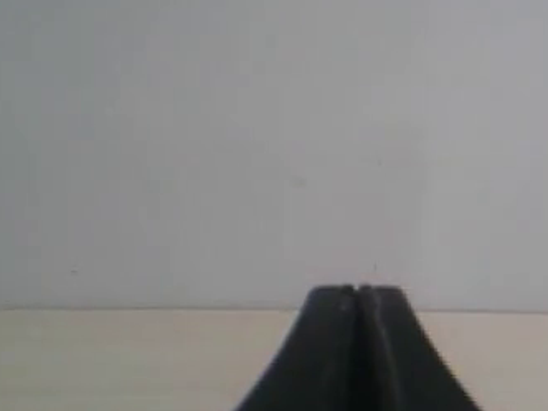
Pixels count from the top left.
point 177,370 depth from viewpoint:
0.643 m
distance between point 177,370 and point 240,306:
0.095 m
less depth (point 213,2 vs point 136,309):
Point 213,2
